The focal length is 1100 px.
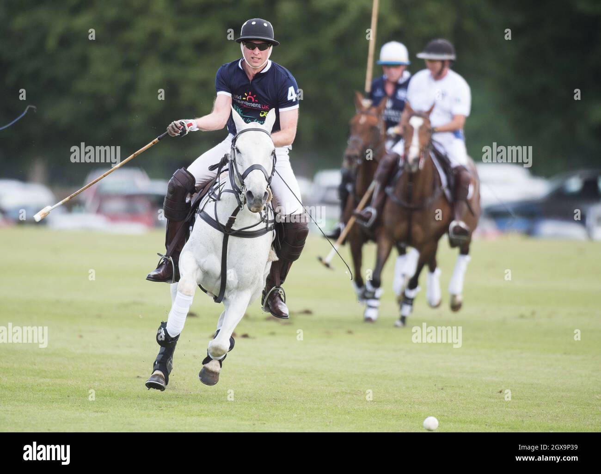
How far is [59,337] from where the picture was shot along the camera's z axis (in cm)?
1222

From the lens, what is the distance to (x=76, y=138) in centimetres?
4494

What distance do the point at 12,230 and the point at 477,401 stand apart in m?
23.6

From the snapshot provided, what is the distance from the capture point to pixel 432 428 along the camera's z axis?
773 cm

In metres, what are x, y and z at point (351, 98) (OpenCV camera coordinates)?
(1.94, -5.31, 42.28)

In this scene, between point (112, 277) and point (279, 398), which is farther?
point (112, 277)

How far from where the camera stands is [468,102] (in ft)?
48.5

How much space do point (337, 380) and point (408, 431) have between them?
7.69 ft

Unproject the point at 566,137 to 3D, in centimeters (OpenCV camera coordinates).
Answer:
(992, -372, 4106)

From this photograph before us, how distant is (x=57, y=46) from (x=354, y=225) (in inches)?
1135

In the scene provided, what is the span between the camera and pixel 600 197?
34.0 metres

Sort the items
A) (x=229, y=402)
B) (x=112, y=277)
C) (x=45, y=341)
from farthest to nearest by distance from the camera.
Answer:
(x=112, y=277)
(x=45, y=341)
(x=229, y=402)

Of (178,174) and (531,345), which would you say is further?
(531,345)

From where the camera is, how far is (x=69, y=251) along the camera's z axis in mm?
24578

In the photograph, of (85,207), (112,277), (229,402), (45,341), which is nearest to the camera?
(229,402)

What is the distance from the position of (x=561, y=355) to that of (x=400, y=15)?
30.2m

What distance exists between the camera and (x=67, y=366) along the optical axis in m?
10.3

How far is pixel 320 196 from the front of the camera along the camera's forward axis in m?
36.4

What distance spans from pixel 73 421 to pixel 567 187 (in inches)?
1147

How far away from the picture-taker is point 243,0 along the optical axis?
131ft

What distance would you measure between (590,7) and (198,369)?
3122 cm

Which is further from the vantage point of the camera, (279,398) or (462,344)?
(462,344)

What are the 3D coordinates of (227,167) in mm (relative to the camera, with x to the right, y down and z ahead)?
(-598, -570, 9047)
